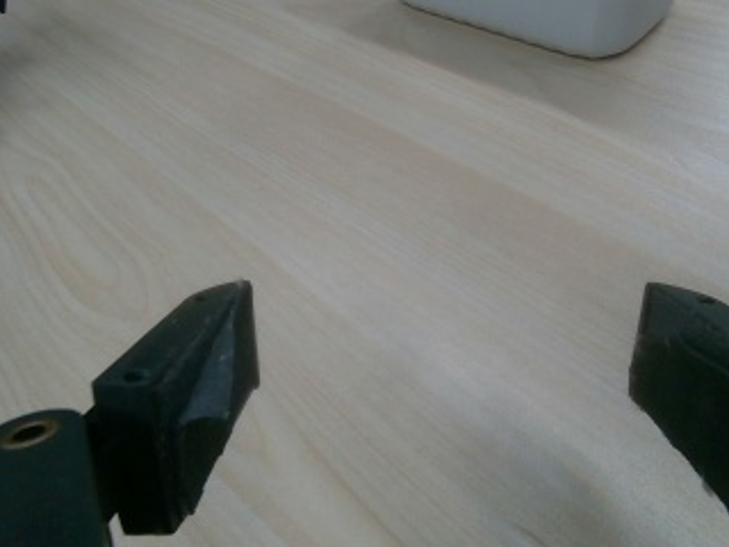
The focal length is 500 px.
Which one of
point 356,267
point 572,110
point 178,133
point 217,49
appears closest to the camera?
point 356,267

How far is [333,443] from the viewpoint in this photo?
0.484 feet

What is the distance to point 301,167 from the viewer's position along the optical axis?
0.725ft

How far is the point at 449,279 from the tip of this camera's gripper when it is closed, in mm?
62

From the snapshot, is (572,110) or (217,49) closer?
(572,110)

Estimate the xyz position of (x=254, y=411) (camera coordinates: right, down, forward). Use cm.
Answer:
(-3.5, 4.4, 15.9)

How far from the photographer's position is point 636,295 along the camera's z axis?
0.503 ft

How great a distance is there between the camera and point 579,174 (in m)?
0.186

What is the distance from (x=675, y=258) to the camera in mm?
157

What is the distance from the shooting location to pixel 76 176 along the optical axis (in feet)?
0.826

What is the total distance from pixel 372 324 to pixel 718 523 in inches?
4.27

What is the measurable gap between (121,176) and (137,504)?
0.686 feet

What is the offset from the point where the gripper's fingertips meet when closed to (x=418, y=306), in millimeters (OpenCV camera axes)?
(2, 5, 56)

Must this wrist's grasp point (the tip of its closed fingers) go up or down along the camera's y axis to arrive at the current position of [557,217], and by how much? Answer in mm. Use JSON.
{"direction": "up", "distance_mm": 27}

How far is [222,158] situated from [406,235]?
0.342ft

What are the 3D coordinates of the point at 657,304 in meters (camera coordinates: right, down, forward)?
(0.053, 0.006, 0.086)

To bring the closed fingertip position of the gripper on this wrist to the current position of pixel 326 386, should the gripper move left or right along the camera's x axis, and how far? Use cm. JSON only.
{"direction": "left", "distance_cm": 2.8}

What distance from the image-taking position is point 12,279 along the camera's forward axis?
0.716 ft

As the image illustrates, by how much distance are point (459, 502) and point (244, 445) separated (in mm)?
66

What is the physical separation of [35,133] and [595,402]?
1.011 feet

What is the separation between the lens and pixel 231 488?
0.481 ft

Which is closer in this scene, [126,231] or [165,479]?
[165,479]

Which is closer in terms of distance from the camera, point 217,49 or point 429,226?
point 429,226

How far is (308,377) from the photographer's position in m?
0.162

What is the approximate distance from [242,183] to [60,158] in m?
0.112

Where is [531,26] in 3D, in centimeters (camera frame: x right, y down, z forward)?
(7.9, -11.6, 22.7)

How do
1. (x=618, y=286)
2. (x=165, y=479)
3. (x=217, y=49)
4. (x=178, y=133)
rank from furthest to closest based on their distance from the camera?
1. (x=217, y=49)
2. (x=178, y=133)
3. (x=618, y=286)
4. (x=165, y=479)
